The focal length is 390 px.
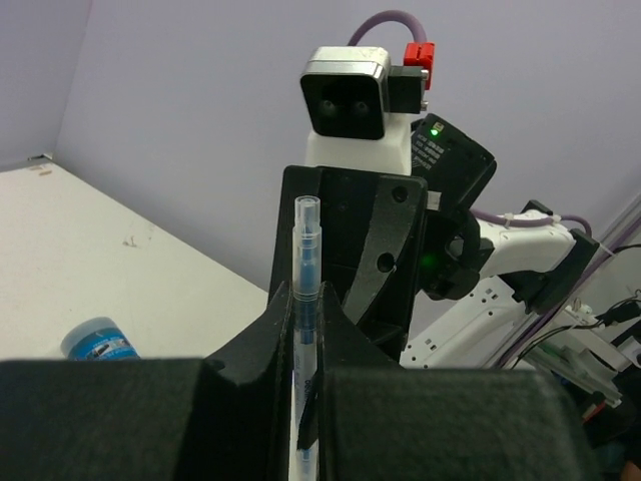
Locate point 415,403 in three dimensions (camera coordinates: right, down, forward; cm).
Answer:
(0.7, 1.4, 3.3)

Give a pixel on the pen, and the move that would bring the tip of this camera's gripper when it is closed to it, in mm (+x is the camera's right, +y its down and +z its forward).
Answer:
[304,261], offset (1, -19, -21)

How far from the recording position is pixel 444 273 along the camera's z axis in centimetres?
30.0

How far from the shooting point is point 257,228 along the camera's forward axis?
0.820 m

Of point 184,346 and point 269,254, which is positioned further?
point 269,254

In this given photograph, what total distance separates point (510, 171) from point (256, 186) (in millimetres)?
475

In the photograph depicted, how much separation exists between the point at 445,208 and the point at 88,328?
430mm

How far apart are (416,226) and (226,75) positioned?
65.6 cm

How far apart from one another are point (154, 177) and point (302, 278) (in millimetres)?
789

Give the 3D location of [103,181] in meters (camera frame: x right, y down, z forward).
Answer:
(-0.485, -0.134, 0.842)

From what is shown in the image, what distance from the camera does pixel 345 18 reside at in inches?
25.66

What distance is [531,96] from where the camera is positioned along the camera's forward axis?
632 mm

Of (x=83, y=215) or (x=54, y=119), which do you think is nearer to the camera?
(x=83, y=215)

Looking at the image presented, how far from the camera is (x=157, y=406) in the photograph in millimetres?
33

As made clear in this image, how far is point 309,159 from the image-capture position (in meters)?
0.212

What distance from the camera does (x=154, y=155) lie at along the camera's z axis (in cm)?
80.3

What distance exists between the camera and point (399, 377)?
0.034m

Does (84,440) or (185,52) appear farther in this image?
(185,52)
